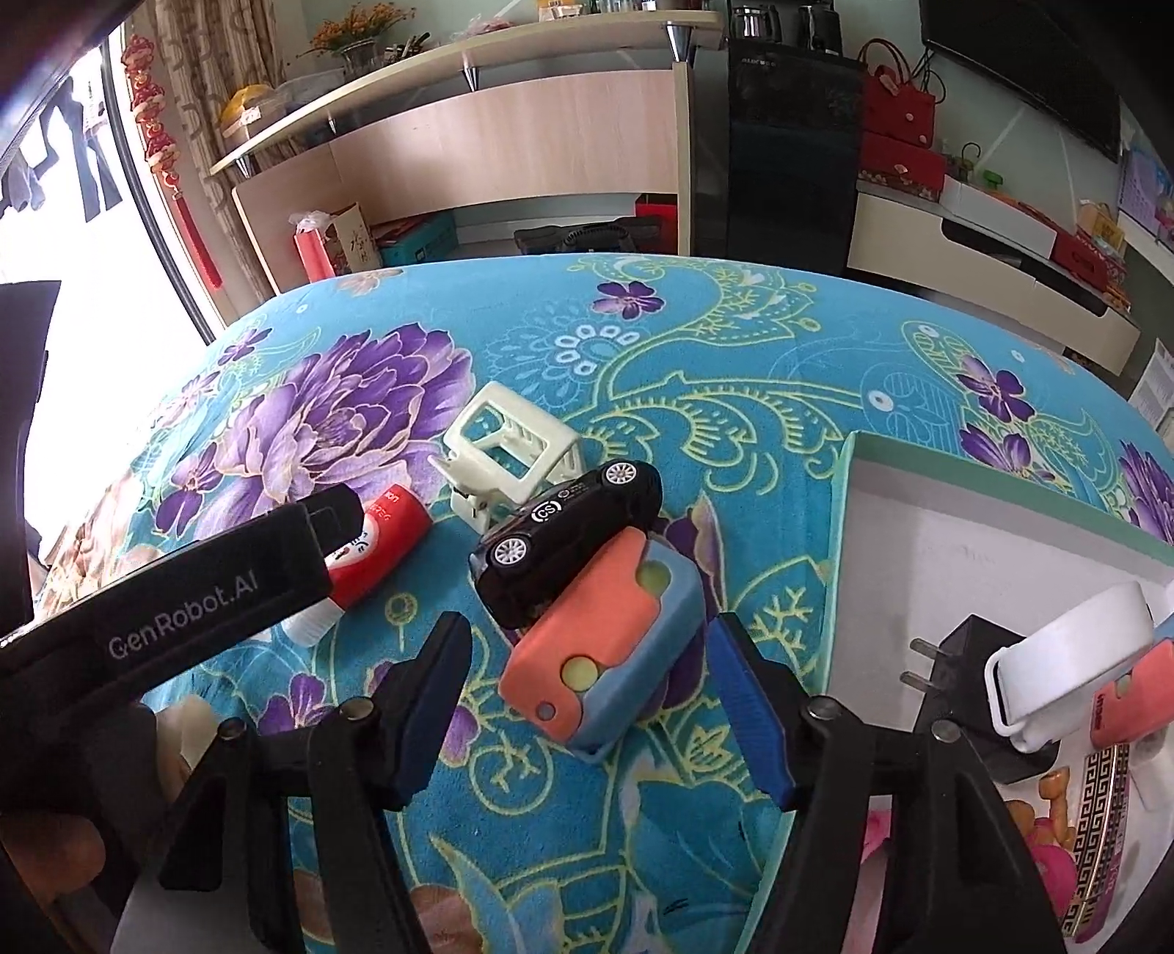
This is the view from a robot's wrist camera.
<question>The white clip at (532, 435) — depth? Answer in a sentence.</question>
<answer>The distance from the camera to the white clip at (532, 435) is 6.6 inches.</answer>
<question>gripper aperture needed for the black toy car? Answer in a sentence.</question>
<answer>Width-wise, the black toy car comes in at 1.1 inches.</answer>
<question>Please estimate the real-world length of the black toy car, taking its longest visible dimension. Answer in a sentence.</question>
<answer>The span of the black toy car along its longest direction is 2.7 inches.</answer>
